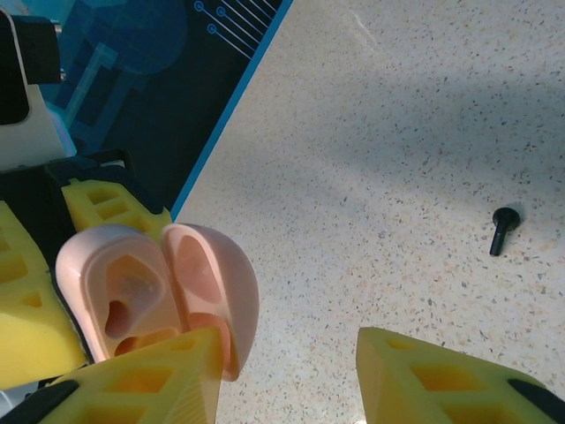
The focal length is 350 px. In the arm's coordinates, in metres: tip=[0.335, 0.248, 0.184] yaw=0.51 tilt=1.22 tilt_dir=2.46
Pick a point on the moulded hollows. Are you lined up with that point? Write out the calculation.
Moulded hollows: pixel (119, 305)
Spot straight below the gripper: (288, 343)
Offset right in the image ~ -0.020 m
Offset up in the image ~ 0.007 m
Image right, in the arm's axes = (cos(yaw), sin(yaw)) = (cos(0.51), sin(0.51)) = (0.873, 0.488)
Image up, in the arm's axes = (-sin(yaw), cos(yaw)) = (-0.488, 0.873)
Move = offset right * image right + offset up * image up = -0.020 * (0.873, 0.488) + 0.007 * (-0.488, 0.873) = (-0.021, -0.004) m
Goal = tip + move = (0.335, 0.248) + (-0.021, -0.004) = (0.314, 0.244) m
Distance to move = sqrt((-0.021)**2 + (-0.004)**2) = 0.021 m
Lined up (within 0.02 m)? 0.021 >= 0.02, so no
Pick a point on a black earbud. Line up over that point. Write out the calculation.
Black earbud: pixel (503, 228)
Spot straight below the gripper: (288, 343)
Offset right in the image ~ 0.033 m
Offset up in the image ~ 0.092 m
Image right, in the arm's axes = (cos(yaw), sin(yaw)) = (cos(0.51), sin(0.51)) = (0.873, 0.488)
Image up, in the arm's axes = (-sin(yaw), cos(yaw)) = (-0.488, 0.873)
Move = offset right * image right + offset up * image up = 0.033 * (0.873, 0.488) + 0.092 * (-0.488, 0.873) = (-0.016, 0.096) m
Goal = tip + move = (0.335, 0.248) + (-0.016, 0.096) = (0.319, 0.344) m
Distance to move = sqrt((-0.016)**2 + 0.096**2) = 0.097 m
Lined up already (within 0.02 m)? 0.097 >= 0.02, so no
